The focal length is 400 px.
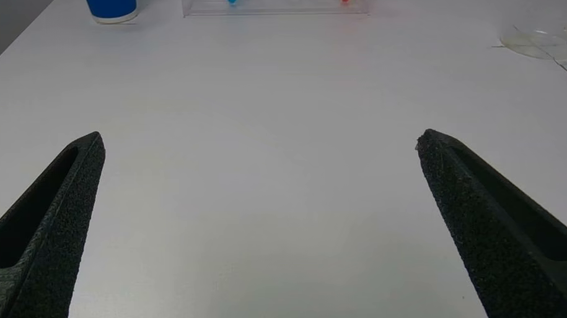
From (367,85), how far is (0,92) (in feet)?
1.17

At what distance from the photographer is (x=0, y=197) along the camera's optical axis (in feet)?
0.87

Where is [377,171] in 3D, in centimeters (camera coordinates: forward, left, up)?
(30.5, -6.8, -0.9)

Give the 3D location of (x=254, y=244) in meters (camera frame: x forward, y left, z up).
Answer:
(0.250, 0.019, -0.053)

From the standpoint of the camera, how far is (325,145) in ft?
1.06

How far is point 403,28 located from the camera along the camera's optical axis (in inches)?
19.43

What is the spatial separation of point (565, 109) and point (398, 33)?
18.5 cm

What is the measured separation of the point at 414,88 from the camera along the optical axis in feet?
1.29

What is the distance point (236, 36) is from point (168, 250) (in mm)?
298

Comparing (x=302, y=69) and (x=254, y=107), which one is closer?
(x=254, y=107)

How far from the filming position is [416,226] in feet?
0.88

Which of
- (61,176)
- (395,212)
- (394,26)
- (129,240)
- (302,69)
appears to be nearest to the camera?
(61,176)

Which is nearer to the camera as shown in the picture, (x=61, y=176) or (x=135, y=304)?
(x=61, y=176)

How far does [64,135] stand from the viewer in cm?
31.7

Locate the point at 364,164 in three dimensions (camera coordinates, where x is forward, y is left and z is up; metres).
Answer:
(0.311, -0.060, -0.004)

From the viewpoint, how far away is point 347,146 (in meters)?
0.32

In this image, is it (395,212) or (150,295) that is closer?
(150,295)

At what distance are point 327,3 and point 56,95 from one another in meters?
0.34

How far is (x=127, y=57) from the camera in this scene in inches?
16.41

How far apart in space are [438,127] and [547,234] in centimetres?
27.7

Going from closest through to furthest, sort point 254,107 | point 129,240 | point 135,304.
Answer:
1. point 135,304
2. point 129,240
3. point 254,107

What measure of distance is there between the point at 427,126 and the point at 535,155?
0.259ft

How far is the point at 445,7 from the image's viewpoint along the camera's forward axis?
54.7 cm
